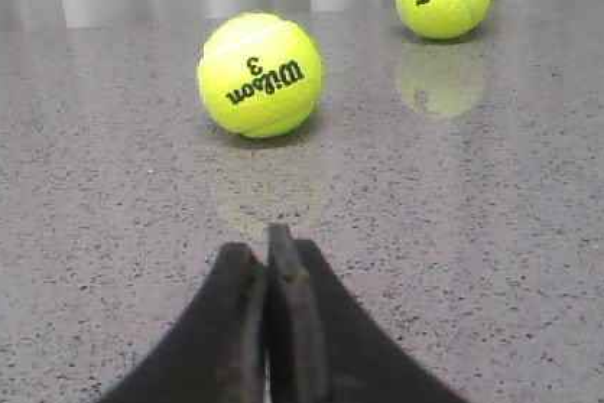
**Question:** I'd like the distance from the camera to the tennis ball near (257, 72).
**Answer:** ~35.5cm

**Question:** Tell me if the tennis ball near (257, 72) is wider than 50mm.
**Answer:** yep

